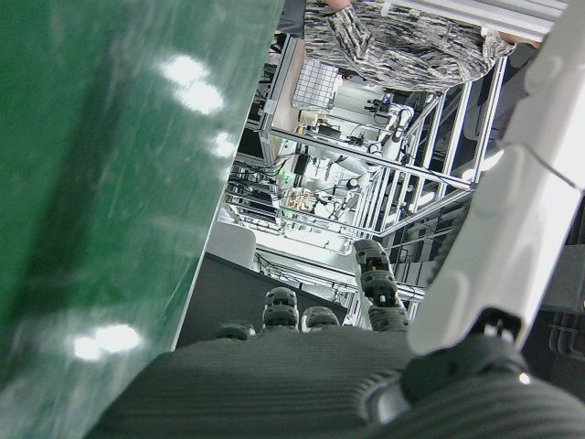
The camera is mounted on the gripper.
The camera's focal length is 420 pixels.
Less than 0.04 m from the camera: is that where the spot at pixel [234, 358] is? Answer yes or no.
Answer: No
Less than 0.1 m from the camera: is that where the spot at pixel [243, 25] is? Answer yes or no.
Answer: No
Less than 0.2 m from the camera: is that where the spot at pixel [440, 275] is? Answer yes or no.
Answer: Yes
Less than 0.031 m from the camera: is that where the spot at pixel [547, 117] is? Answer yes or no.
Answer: No
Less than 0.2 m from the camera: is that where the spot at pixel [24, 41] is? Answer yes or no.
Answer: Yes
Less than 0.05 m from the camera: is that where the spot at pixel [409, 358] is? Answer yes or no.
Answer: No
